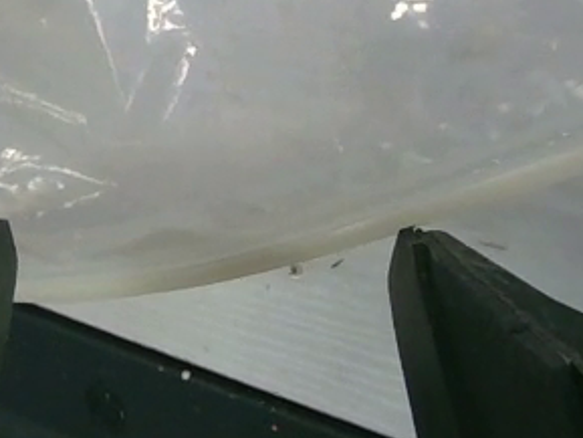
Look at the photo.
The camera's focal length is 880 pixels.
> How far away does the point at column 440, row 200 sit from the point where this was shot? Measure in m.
0.197 m
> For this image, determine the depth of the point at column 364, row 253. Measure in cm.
21.0 cm
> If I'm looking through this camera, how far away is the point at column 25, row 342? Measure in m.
0.276 m
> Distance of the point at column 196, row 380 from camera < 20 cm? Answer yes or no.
no
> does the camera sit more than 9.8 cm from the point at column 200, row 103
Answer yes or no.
yes
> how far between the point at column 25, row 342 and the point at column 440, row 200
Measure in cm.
14.8 cm
